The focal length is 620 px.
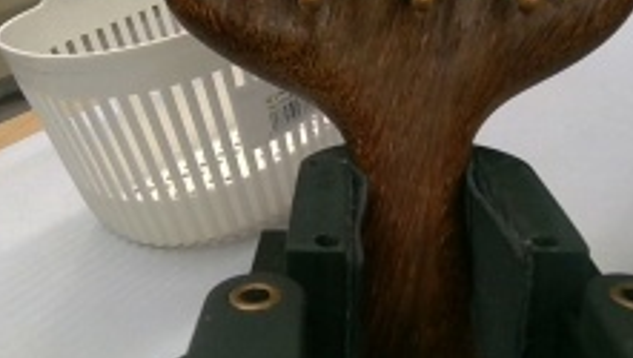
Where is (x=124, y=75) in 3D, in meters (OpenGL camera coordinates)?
(-0.071, 0.038, -0.233)

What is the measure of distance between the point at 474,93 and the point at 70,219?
0.288m

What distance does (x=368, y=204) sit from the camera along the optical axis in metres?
0.085

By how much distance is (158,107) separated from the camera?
24.8cm

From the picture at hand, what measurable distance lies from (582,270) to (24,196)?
34.7 centimetres

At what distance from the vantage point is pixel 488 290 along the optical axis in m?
0.080

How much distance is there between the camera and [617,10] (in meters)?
0.085

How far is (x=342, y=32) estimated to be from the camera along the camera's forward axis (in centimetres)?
8.2

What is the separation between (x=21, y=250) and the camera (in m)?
0.314

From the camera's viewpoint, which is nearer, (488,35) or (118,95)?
(488,35)

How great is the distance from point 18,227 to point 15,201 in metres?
0.029

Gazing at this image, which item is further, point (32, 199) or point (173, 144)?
point (32, 199)

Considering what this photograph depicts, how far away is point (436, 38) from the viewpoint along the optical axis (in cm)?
8.4

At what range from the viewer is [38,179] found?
1.214 ft

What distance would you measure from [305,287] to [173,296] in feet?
0.673

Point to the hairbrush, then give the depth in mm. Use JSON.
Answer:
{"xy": [411, 136], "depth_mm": 85}

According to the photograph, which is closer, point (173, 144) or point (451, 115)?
point (451, 115)

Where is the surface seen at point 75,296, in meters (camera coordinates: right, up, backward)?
(-0.105, -0.051, -0.278)
